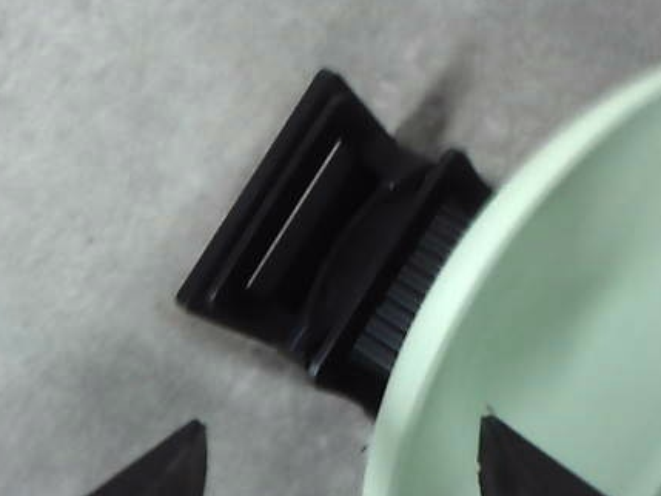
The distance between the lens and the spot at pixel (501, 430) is 0.112 m.
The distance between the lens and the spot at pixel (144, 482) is 0.095 m.
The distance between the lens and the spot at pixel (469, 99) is 0.352 m.
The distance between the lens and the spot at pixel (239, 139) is 0.404 m.
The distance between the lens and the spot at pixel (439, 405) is 0.146 m.
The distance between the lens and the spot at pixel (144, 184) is 0.424 m.
